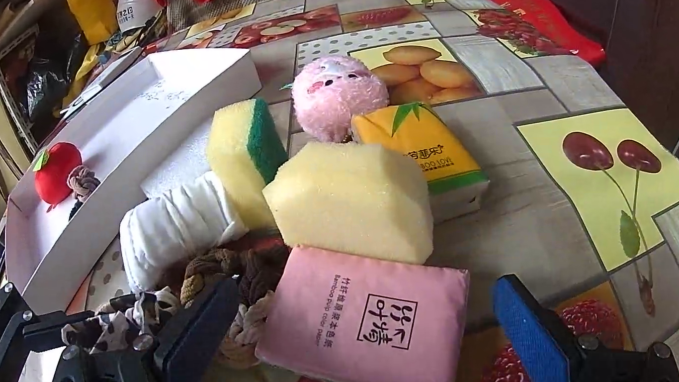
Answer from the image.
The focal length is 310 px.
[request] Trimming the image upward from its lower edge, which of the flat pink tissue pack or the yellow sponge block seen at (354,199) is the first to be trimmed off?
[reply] The flat pink tissue pack.
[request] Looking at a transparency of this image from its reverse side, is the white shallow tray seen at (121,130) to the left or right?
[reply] Right.
